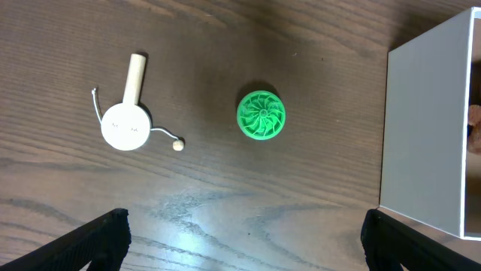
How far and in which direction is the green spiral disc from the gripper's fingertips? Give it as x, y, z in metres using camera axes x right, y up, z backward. (0.020, 0.059, -0.157)
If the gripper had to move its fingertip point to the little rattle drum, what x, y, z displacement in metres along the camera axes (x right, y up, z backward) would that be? (-0.123, 0.048, -0.163)
